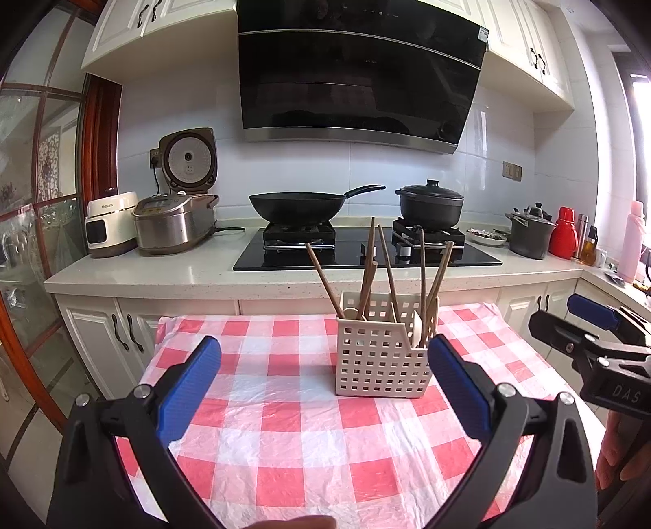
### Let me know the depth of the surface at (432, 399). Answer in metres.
approximately 0.334 metres

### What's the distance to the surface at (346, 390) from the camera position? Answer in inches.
approximately 13.7 inches

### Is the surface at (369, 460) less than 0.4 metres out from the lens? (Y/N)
Y

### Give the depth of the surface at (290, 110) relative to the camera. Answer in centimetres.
approximately 77.9 centimetres

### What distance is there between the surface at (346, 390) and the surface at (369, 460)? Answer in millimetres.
approximately 120 millimetres

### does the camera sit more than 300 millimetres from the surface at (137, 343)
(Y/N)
Y

